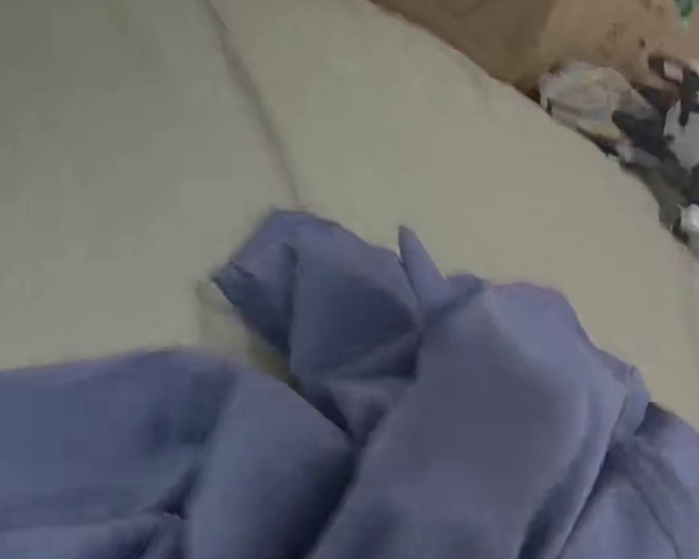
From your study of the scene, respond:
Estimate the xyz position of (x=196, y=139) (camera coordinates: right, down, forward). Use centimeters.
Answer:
(-9.2, -9.1, 30.7)

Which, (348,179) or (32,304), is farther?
(348,179)

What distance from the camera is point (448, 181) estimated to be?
36.3 cm

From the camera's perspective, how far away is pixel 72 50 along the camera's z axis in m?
0.381

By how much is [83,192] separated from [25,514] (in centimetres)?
17.6

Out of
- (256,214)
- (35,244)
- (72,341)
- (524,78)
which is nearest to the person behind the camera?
(72,341)

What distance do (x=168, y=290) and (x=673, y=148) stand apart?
0.645 m

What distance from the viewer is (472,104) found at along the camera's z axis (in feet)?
1.692

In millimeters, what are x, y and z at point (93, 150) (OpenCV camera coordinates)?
(-146, -84, 274)

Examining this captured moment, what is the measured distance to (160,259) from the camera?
0.224m

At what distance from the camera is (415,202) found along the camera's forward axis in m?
0.324

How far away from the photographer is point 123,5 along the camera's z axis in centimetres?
49.6

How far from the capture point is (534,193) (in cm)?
40.6

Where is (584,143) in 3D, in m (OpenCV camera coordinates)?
(0.282, -0.180, 0.581)

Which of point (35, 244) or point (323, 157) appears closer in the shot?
point (35, 244)

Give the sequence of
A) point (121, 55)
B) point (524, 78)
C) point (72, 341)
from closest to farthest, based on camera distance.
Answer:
point (72, 341) → point (121, 55) → point (524, 78)

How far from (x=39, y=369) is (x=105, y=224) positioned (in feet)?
0.294

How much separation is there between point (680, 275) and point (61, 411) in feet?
1.658

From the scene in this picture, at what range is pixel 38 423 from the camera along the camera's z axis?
0.141m

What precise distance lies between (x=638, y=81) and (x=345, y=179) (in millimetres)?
627

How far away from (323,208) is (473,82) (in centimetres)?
39.3

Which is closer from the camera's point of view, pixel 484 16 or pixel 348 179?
pixel 348 179

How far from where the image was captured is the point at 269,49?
1.520ft
